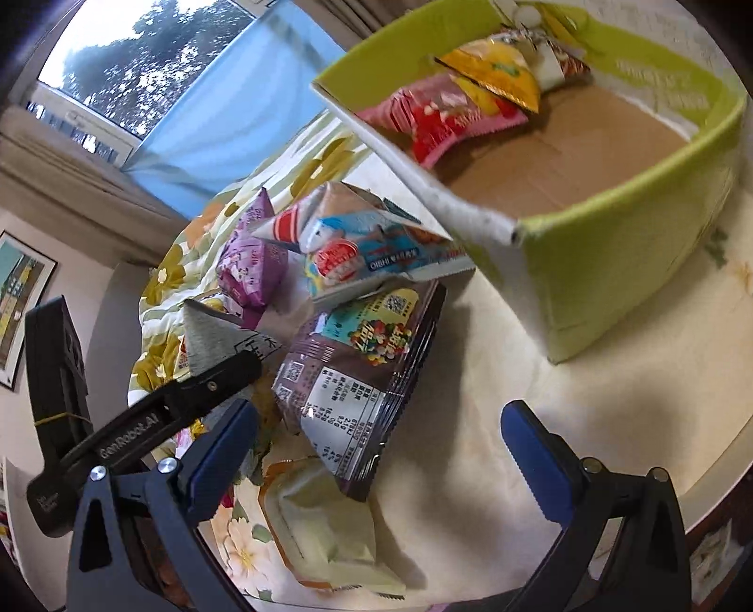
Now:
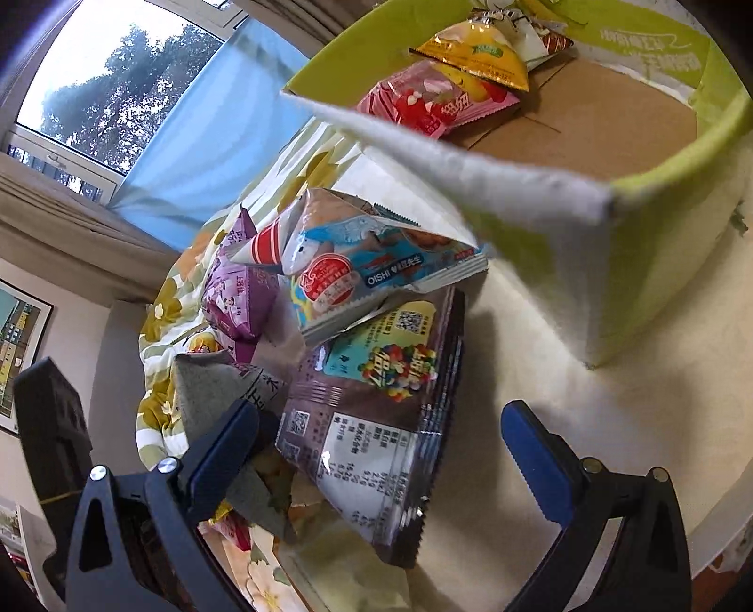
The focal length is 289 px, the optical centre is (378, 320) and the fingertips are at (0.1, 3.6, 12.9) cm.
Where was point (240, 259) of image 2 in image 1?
[260, 234]
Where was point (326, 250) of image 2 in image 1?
[338, 236]
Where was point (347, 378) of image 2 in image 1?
[337, 341]
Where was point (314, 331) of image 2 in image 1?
[323, 300]
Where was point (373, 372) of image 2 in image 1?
[359, 339]
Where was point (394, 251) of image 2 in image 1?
[395, 243]
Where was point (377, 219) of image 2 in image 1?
[384, 214]
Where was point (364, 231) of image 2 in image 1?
[372, 224]
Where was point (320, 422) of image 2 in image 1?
[311, 372]
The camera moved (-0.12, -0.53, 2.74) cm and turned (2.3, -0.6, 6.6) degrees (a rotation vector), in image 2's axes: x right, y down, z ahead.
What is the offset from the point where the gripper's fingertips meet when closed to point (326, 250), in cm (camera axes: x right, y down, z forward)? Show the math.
In image 1: (338, 236)
Lens distortion: small
Corrected for the turn = (338, 236) rotated by (-2.3, 0.6, -6.6) degrees = (333, 253)
Disparity in x = 333 - 326 = 7 px, too small to triangulate
Depth by eye ~ 12.8 cm
Right of the camera = (x - centre x) * depth / focal length = (326 - 378) * 12.8 / 289 = -2.3 cm
Down from the camera = (y - centre y) * depth / focal length = (250 - 320) * 12.8 / 289 = -3.1 cm
From the fingertips = (right, down, depth) - fingertips = (-2.3, -3.1, 12.8) - (0.1, 3.6, 12.9) = (-2.4, -6.7, -0.1) cm
Between the fingers? no
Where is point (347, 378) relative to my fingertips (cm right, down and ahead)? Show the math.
In image 1: (337, 341)
Lens distortion: small
Corrected for the turn = (337, 341) rotated by (-2.3, 0.6, -6.6) degrees = (343, 357)
Disparity in y = 357 - 378 = -21 px
Pixels from centre = 357 - 320 = 37 px
Depth = (focal length * move down - pixels from centre * move ahead) / disparity = (289 * (-0.53) - 37 * 2.74) / (-21) = (-153.17 - 101.38) / (-21) = -254.55 / (-21) = 12.1 cm
Right of the camera = (x - centre x) * depth / focal length = (347 - 378) * 12.1 / 289 = -1.3 cm
Down from the camera = (y - centre y) * depth / focal length = (378 - 320) * 12.1 / 289 = 2.4 cm
From the fingertips = (right, down, depth) - fingertips = (-1.3, 2.4, 12.1) - (0.1, 3.6, 12.9) = (-1.4, -1.2, -0.8) cm
Between the fingers? maybe
